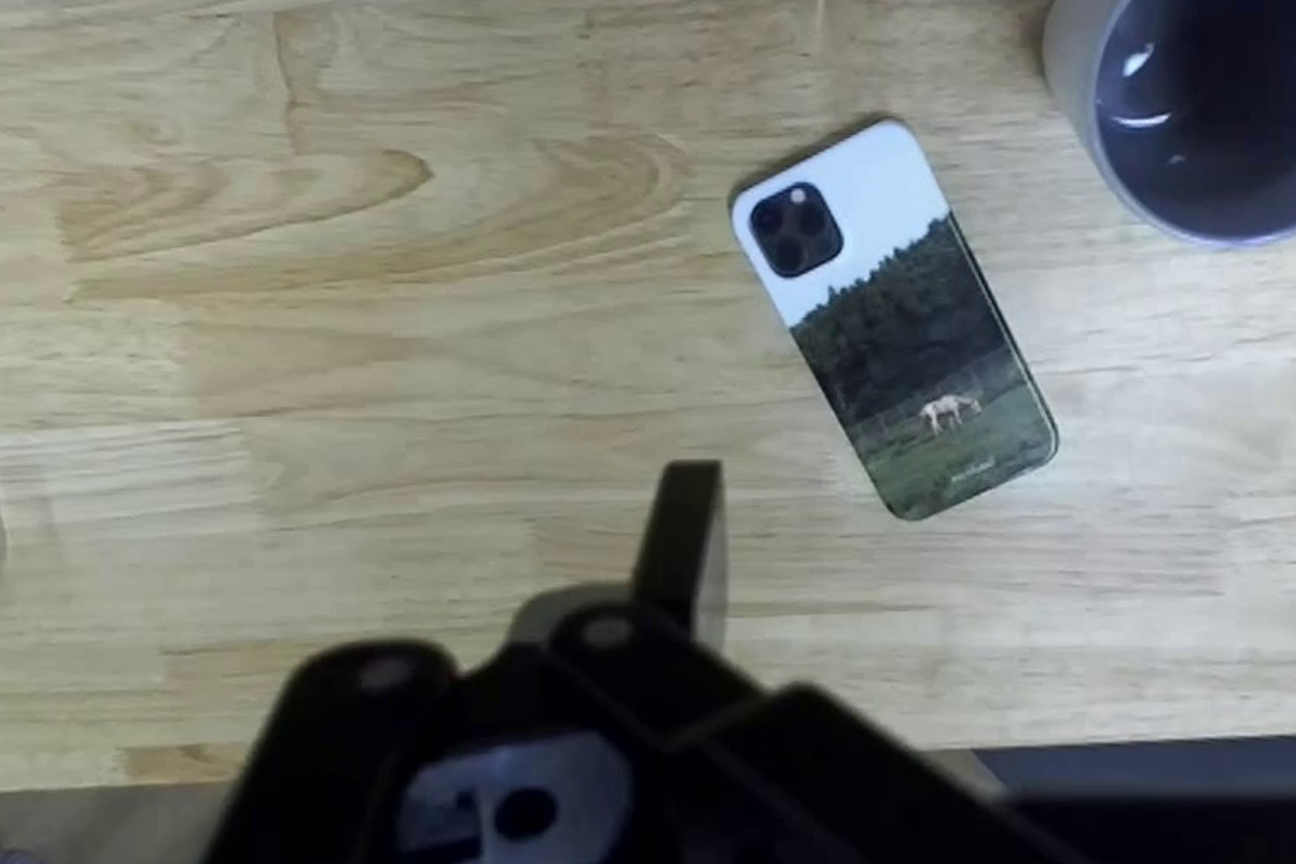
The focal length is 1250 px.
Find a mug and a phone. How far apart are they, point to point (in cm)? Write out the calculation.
Mug: pixel (1243, 82), depth ≈ 42.9 cm
Phone: pixel (905, 321), depth ≈ 47.1 cm
Gap in the image plane ≈ 13.9 cm
Depth gap = 47.1 - 42.9 = 4.2 cm
Straight-line distance = √(gap in the image plane² + depth gap²) = √(13.9² + 4.2²) = 14.5 cm
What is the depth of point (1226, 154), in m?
0.41
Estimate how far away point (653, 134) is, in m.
0.46
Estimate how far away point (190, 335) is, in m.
0.49
